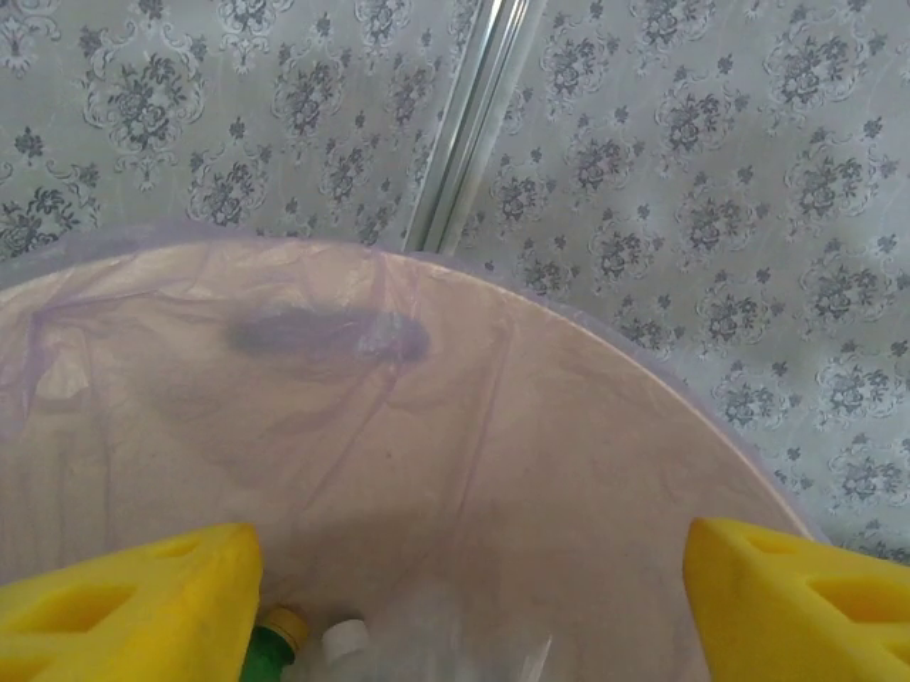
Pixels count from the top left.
Prompt: After mirroring the image left-to-right, on which side of the gripper, right or left, would the yellow cap seen at (268, 645) sit?
Response: right

Prompt: Would the yellow cap seen at (268, 645) be in the half of this photo touching the neighbouring image if the neighbour went on the right?
Response: no

